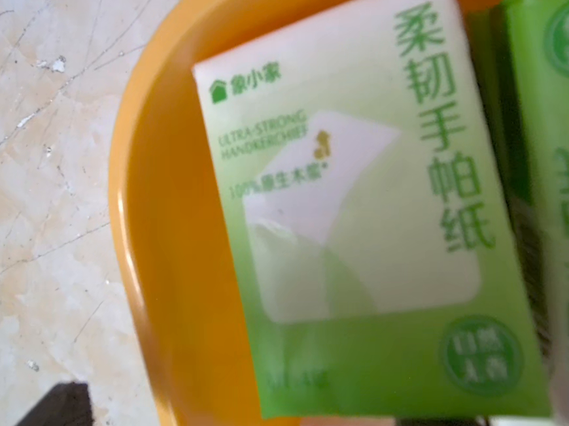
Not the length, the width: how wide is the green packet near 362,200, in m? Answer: 0.052 m
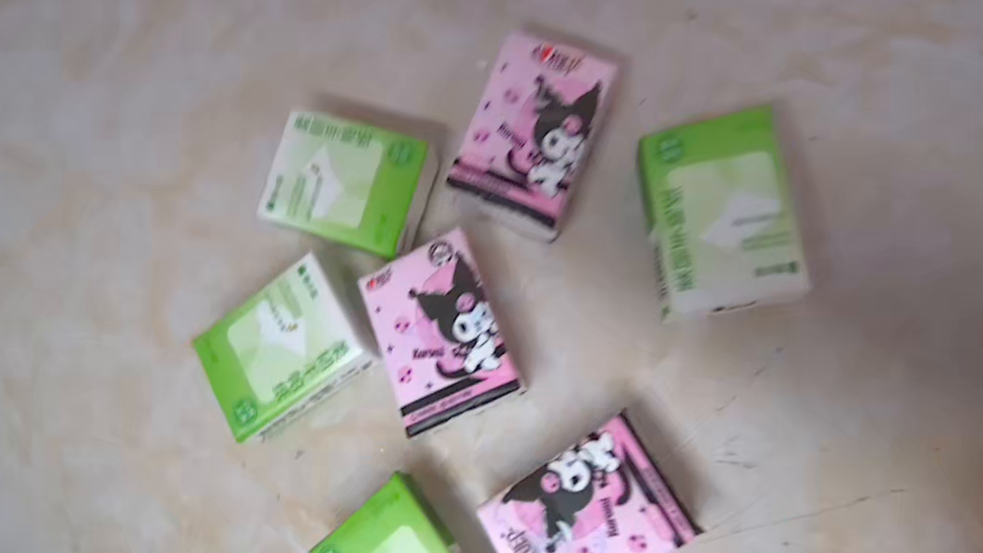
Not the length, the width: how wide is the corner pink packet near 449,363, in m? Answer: 0.051 m
